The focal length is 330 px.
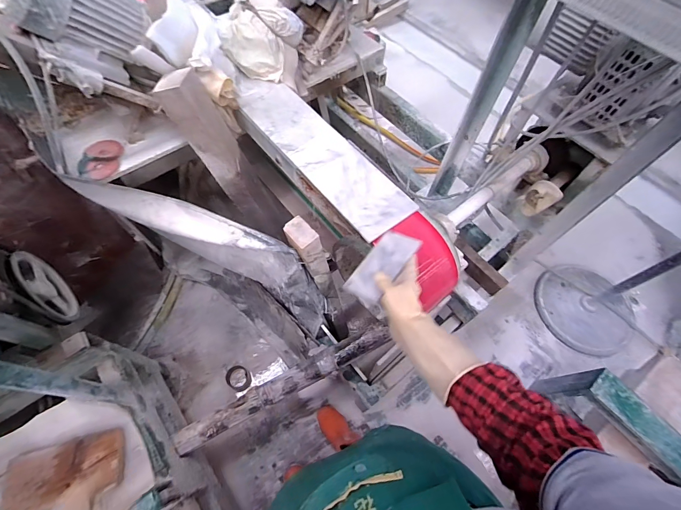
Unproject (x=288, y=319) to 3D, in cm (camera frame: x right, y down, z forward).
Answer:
(-18.2, 23.0, 117.0)

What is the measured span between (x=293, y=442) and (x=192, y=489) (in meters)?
0.39

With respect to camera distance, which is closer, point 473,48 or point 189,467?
point 189,467

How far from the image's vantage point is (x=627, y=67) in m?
0.74

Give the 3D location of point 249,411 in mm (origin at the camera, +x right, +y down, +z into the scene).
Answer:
(-256, 440, 931)

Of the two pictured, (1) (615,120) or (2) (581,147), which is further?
(2) (581,147)

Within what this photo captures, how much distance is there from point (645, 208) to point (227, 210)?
2456 mm

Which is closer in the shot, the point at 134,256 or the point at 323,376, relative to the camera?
the point at 323,376

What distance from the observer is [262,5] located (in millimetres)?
843

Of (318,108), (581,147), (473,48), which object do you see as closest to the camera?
(581,147)

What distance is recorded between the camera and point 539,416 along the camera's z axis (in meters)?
0.35

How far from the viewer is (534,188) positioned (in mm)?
943

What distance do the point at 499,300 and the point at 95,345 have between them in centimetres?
145.3

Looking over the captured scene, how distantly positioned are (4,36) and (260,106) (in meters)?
0.47

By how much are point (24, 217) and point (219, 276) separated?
622mm

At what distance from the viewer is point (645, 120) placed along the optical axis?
0.97 m

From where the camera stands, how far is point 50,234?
3.623 feet

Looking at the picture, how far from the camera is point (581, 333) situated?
1380 mm

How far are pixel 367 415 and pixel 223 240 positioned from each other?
32.51 inches

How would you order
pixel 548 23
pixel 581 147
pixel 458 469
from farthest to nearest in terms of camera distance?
1. pixel 581 147
2. pixel 548 23
3. pixel 458 469

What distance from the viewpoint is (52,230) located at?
109.8 centimetres

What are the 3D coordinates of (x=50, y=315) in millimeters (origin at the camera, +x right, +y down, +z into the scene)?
(-680, 141, 777)

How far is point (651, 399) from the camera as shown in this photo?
68.5cm
